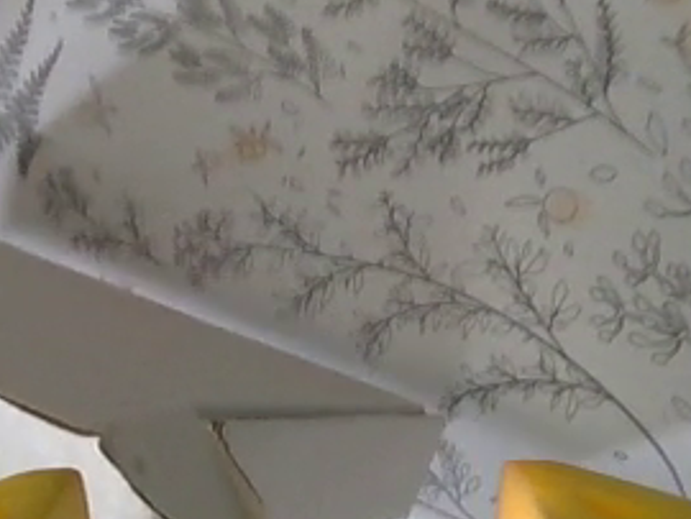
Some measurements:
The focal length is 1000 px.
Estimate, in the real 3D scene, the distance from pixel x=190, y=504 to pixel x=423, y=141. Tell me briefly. ~6.6 in
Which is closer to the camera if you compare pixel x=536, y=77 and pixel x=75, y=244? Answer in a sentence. The nearer one is pixel x=536, y=77.
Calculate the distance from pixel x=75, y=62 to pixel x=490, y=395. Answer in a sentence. My estimate is 7.0 in.
